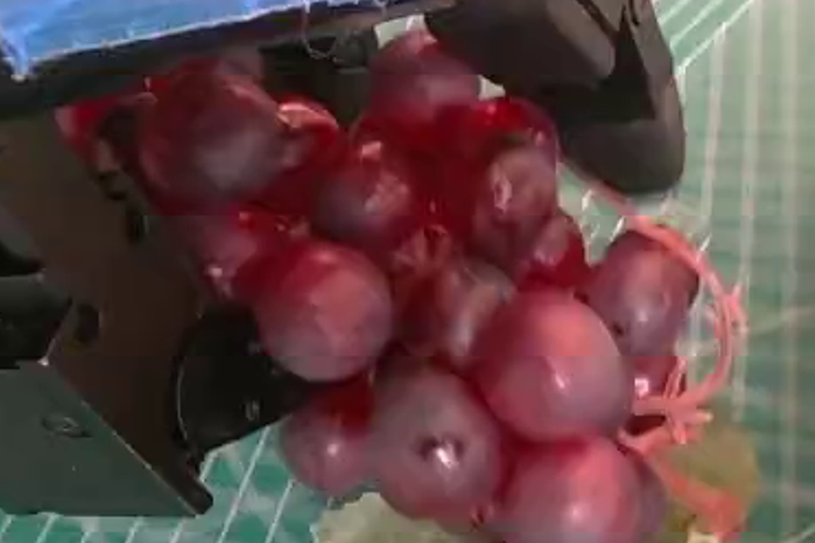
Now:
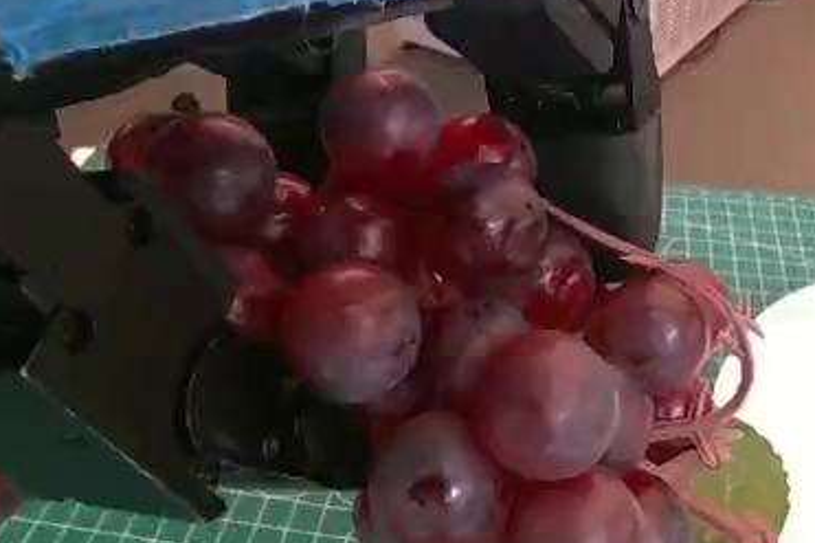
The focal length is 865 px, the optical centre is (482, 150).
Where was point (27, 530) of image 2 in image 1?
hidden
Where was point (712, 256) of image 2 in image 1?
out of view
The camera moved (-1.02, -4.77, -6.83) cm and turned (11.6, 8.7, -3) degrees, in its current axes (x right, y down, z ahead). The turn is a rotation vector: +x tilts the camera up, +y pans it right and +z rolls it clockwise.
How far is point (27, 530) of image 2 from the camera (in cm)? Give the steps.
Match in image 1: hidden, so can't triangulate
Depth by eye: about 26.1 cm
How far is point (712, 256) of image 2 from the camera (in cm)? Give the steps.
Match in image 1: out of view, so can't triangulate
Depth by eye: about 36.8 cm
